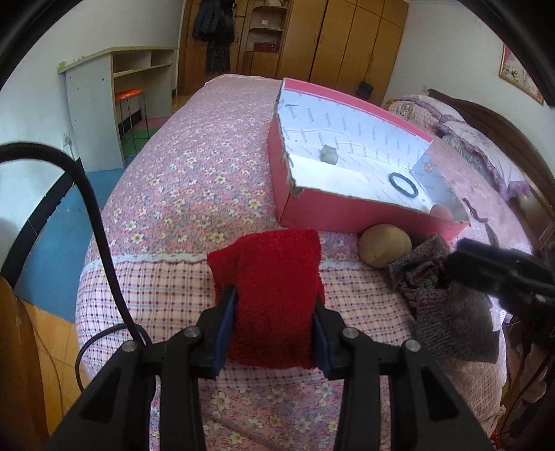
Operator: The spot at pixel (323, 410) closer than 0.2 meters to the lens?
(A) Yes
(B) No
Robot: A
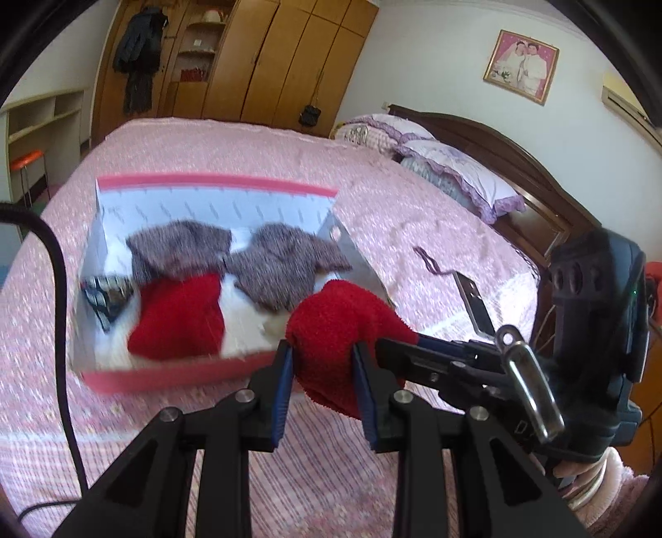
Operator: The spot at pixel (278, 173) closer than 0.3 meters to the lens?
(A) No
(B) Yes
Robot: A
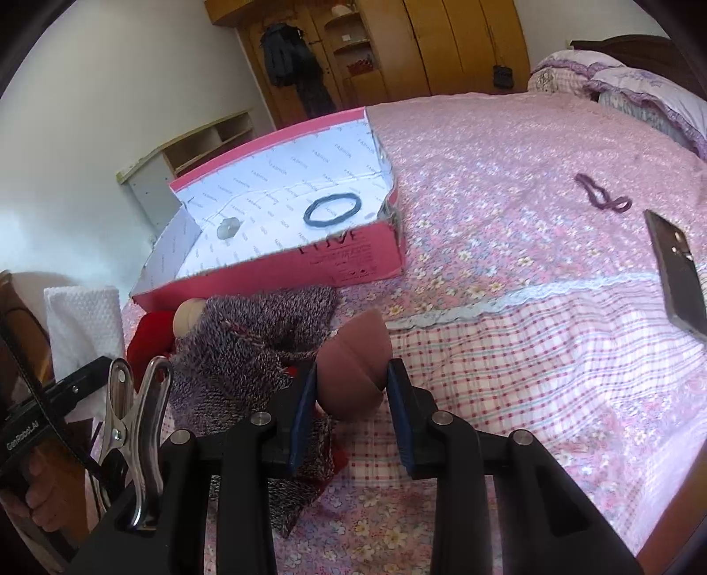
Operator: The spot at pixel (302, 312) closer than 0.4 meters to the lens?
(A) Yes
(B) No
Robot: A
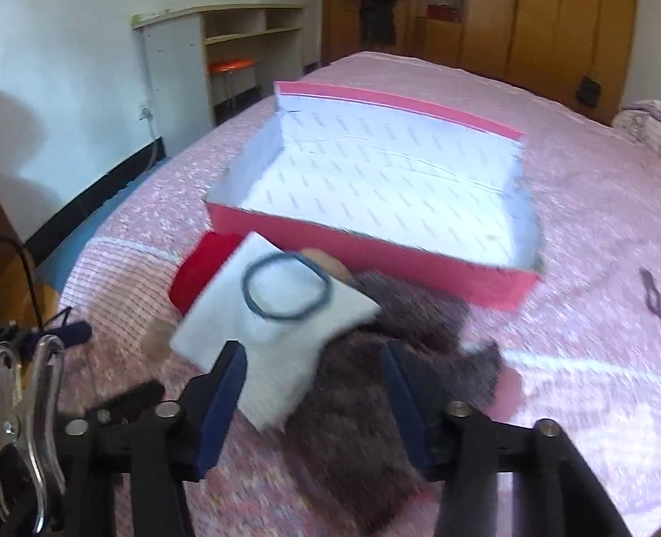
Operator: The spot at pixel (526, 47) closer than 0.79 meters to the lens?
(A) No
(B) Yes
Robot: A
